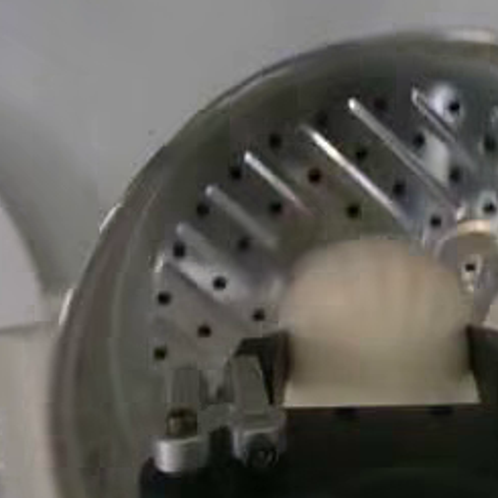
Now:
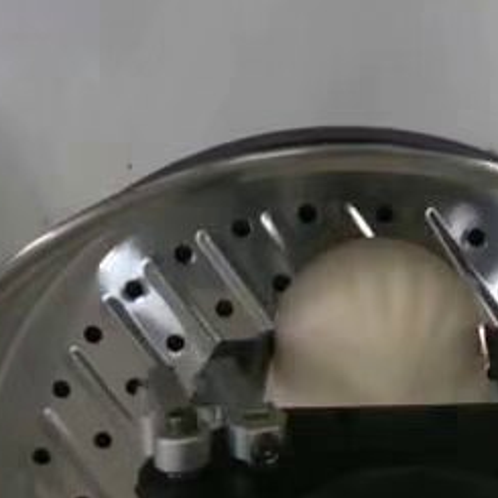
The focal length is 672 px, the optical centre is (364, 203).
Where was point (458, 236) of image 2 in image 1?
[440, 108]
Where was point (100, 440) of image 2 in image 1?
[208, 327]
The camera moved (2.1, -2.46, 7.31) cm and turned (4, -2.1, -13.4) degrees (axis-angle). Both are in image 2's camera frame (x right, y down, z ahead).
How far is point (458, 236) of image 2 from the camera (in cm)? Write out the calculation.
Match in image 1: (440, 108)
Lens distortion: small
Without the rotation = (440, 108) rotated by (-4, 2.1, 13.4) degrees = (479, 178)
Parallax in y = 178 - 236 = -58 px
Pixels from centre = 178 - 203 = -25 px
Depth = (focal length · move down - pixels from centre · move ahead) / parallax = (672 · (-2.46) - (-25) · 7.31) / (-58) = (-1653.12 - (-182.75)) / (-58) = -1470.37 / (-58) = 25.4 cm
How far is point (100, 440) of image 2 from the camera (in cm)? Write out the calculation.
Match in image 1: (208, 327)
Lens distortion: small
Without the rotation = (208, 327) rotated by (-4, 2.1, 13.4) degrees = (202, 337)
Parallax in y = 337 - 440 = -103 px
Pixels from centre = 337 - 203 = 134 px
Depth = (focal length · move down - pixels from centre · move ahead) / parallax = (672 · (-2.46) - 134 · 7.31) / (-103) = (-1653.12 - 979.54) / (-103) = -2632.66 / (-103) = 25.6 cm
